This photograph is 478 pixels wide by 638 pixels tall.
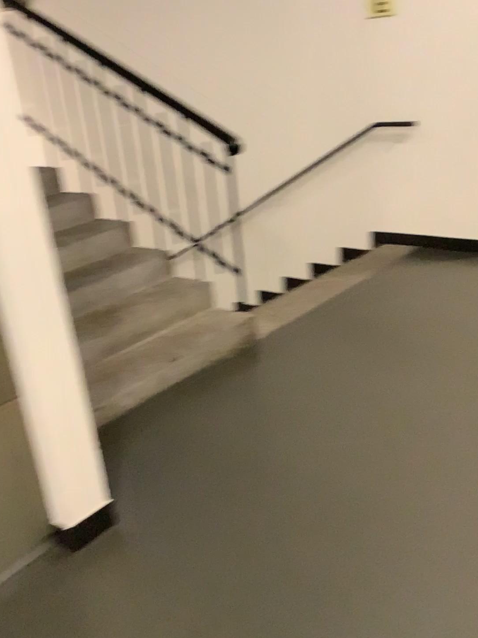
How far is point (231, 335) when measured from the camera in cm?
372

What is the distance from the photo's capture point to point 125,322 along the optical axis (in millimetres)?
3562

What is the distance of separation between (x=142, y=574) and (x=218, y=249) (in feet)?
7.16

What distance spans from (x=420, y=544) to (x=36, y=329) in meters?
1.35

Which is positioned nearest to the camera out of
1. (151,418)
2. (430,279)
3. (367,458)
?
(367,458)

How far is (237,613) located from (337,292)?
2.70m

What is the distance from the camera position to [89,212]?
4.24 metres

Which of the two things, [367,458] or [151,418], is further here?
[151,418]

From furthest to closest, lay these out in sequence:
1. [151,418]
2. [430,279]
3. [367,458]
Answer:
1. [430,279]
2. [151,418]
3. [367,458]

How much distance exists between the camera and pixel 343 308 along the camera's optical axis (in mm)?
4155

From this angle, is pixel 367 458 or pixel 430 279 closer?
pixel 367 458

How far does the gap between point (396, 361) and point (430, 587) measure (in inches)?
60.8

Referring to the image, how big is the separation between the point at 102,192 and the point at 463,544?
120 inches

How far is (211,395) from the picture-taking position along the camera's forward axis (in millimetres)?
3284

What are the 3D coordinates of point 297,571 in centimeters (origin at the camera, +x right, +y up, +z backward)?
(18, -77, -212)

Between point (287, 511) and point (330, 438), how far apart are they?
19.7 inches

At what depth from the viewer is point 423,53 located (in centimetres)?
472

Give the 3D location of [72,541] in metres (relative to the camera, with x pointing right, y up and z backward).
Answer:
(-0.55, -0.74, -2.33)

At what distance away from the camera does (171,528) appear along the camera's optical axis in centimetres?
239

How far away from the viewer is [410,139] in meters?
4.95

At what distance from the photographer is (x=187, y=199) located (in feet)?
13.3

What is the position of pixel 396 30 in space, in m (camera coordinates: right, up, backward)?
(1.06, 1.93, -4.72)
